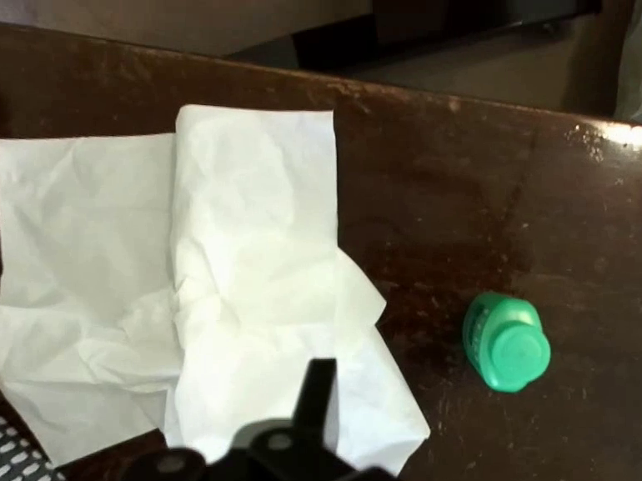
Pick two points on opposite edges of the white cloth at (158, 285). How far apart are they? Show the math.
Actual size ≈ 20.1 cm
Endpoints: (1, 281), (376, 291)
Apparent size = √((376 − 1)² + (291 − 281)²) = 375 px
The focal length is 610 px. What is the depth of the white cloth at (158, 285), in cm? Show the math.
Depth = focal length × actual size ÷ apparent size = 610 × 20.1 ÷ 375 = 32.7 cm
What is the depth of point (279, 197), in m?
0.304
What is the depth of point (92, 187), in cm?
32.2
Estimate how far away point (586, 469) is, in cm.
33.1
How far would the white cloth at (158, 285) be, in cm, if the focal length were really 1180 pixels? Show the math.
Depth = focal length × actual size ÷ apparent size = 1180 × 20.1 ÷ 375 = 63.2 cm
